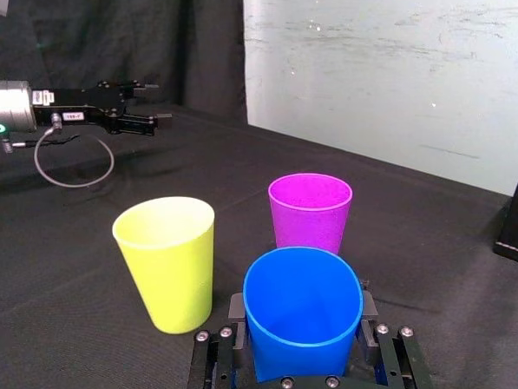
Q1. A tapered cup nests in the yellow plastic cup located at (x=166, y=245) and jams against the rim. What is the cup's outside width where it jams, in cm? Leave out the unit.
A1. 6

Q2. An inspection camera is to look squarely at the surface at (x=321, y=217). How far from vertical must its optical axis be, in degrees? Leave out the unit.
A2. 85

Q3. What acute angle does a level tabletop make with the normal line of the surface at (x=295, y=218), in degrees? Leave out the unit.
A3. 5

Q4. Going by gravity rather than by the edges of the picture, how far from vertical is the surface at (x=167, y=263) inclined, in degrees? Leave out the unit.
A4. 7

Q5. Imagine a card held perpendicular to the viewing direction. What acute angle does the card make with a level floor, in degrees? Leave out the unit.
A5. 63

